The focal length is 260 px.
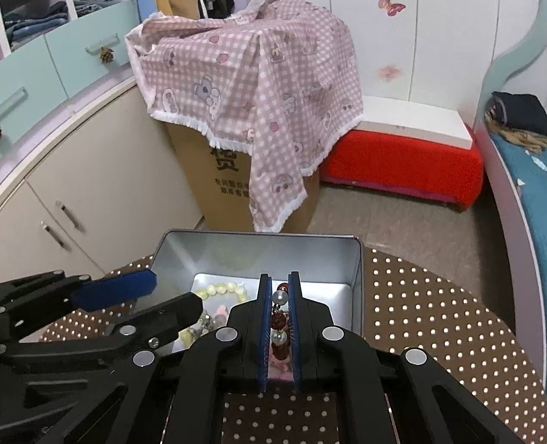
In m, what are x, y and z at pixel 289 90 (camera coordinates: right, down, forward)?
(0.040, -0.340, 0.626)

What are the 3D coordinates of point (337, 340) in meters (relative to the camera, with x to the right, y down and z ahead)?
(0.020, 0.037, 0.074)

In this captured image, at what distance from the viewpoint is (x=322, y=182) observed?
1.339m

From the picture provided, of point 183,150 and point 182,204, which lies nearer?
point 183,150

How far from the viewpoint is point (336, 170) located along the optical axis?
117.4cm

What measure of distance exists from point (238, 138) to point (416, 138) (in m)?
0.755

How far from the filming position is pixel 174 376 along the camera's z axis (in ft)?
0.210

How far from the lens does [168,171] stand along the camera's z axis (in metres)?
0.928

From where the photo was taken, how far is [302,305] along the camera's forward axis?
0.309 feet

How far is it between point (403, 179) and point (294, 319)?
1.160 m

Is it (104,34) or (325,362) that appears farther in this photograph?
(104,34)

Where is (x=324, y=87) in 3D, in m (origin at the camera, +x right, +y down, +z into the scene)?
(0.166, -0.440, 0.778)

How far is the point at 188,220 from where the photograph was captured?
3.624 ft

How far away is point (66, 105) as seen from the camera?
55.7 centimetres

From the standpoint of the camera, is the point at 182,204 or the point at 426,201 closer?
the point at 182,204

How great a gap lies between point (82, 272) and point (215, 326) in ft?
2.250

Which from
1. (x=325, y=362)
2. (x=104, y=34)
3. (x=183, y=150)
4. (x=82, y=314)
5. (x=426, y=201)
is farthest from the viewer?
(x=426, y=201)

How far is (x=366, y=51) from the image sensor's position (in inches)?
39.76

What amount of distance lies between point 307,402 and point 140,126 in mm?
870

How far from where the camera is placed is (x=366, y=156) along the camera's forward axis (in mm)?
1062

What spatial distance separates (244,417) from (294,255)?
12.8 centimetres

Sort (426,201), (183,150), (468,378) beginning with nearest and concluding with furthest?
(468,378)
(183,150)
(426,201)

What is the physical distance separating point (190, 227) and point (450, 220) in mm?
1213
